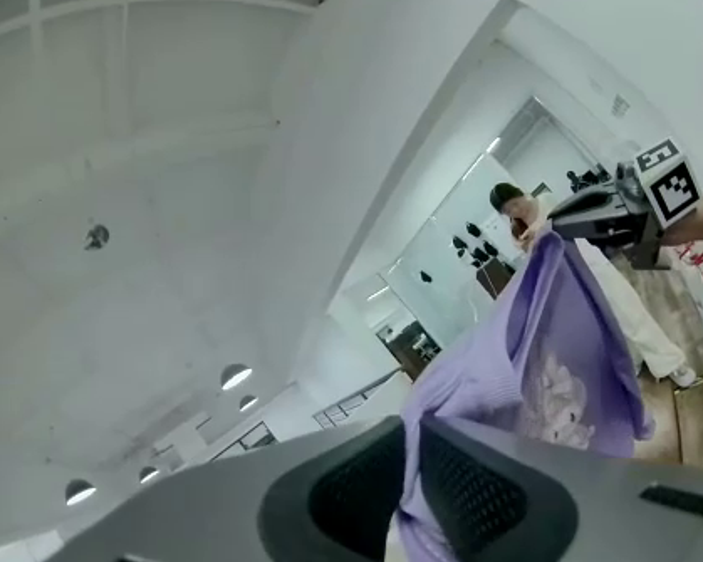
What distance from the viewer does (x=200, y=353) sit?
4.056 meters

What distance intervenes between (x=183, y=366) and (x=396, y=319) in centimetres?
368.7

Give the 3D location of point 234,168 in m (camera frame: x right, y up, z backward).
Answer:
(-1.242, 1.154, -2.500)

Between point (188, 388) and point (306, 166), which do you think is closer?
point (306, 166)

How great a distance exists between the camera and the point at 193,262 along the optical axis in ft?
10.022

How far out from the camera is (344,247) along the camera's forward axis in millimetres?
2347

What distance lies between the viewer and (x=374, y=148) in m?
1.628

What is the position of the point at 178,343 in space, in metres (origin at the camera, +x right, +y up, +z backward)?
(-2.648, -0.897, -3.560)

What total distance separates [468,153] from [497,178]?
503 millimetres

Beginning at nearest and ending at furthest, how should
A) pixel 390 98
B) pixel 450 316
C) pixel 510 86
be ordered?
pixel 390 98
pixel 510 86
pixel 450 316

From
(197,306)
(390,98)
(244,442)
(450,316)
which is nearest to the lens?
(390,98)

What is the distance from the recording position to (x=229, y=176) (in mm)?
2543

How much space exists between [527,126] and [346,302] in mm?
3455

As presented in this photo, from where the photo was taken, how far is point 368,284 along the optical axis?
4445 millimetres

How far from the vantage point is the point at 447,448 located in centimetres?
7.7

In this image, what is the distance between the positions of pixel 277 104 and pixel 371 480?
2.798 meters

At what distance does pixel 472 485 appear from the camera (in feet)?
0.204

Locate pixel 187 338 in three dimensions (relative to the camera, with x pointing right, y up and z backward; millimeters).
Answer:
(-2559, -840, -3664)

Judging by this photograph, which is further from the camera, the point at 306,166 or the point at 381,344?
the point at 381,344

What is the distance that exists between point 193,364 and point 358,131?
4383mm

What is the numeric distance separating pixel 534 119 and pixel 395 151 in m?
2.243

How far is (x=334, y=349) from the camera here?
4102 millimetres

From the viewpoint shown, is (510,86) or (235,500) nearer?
(235,500)
